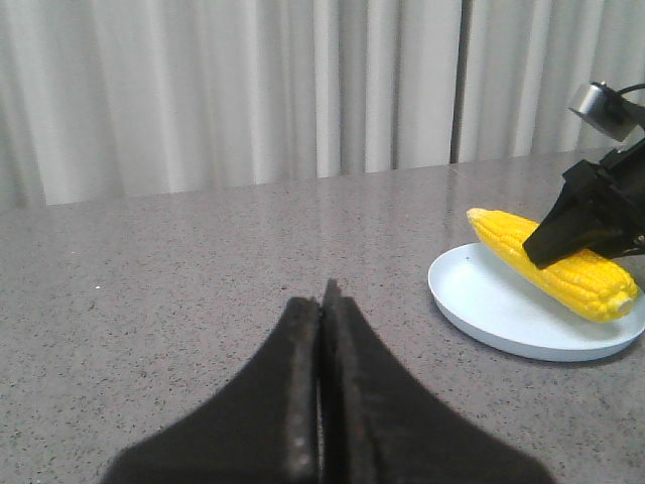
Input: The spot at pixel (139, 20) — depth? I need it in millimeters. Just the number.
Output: 688
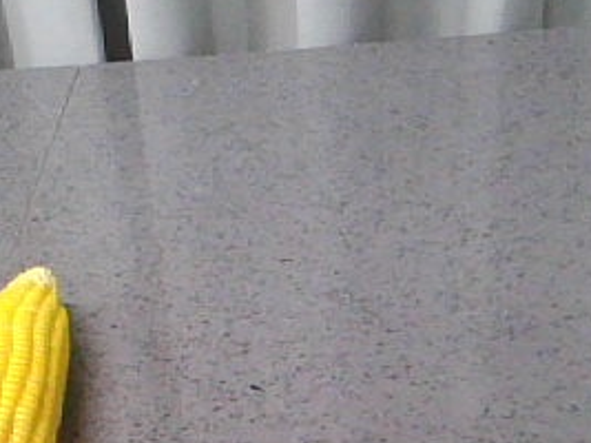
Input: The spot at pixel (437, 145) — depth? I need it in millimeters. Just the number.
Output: 616
